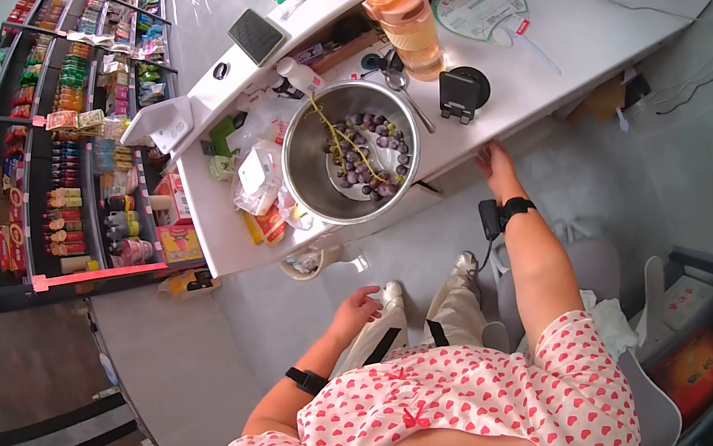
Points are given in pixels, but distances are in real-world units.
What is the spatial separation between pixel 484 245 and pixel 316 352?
95.1 centimetres

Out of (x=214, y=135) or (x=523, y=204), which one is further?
(x=214, y=135)

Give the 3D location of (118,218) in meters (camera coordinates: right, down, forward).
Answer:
(-1.248, -0.015, 1.150)

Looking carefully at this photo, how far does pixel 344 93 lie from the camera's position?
549 millimetres

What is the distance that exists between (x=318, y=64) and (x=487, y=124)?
0.36 metres

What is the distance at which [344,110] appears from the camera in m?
0.57

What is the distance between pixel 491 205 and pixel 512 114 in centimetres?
18.4

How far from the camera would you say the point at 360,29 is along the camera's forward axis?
51.7 centimetres

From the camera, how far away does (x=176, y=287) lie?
1.38m

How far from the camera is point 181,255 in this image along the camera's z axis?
144.1 cm

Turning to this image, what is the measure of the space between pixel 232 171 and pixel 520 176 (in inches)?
44.49

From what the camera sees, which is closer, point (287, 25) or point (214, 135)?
point (287, 25)

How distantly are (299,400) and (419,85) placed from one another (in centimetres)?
59.1

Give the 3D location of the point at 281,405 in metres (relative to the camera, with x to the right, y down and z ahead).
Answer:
(-0.108, 0.269, 0.358)

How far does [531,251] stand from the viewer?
37.4 centimetres

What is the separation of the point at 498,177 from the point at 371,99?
0.30m

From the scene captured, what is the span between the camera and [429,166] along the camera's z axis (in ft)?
1.74

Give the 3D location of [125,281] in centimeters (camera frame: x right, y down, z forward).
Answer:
(-129.3, 34.0, 123.2)

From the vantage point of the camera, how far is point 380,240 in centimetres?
133.3

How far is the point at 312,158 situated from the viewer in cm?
58.1
